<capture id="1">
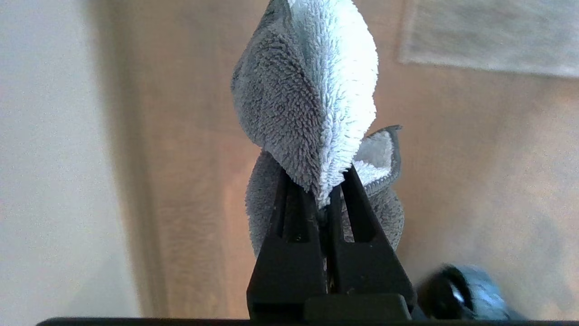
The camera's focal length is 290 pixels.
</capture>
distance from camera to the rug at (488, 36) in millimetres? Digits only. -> 414
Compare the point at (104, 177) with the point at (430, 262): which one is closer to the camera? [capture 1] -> point at (104, 177)
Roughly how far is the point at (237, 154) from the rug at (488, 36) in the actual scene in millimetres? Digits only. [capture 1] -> 417
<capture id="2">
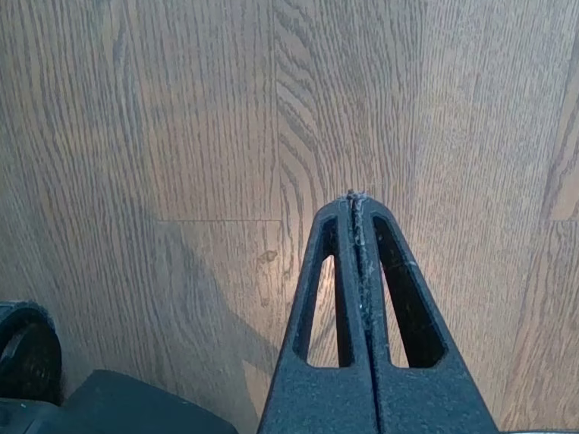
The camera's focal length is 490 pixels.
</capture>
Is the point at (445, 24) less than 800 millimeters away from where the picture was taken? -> yes
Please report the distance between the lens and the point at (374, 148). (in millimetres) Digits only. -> 442
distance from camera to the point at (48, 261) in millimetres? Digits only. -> 519
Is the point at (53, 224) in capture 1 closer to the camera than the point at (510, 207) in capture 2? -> yes
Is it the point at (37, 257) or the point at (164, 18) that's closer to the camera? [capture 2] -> point at (164, 18)
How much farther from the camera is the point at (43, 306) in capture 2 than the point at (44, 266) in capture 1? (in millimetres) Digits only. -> 208
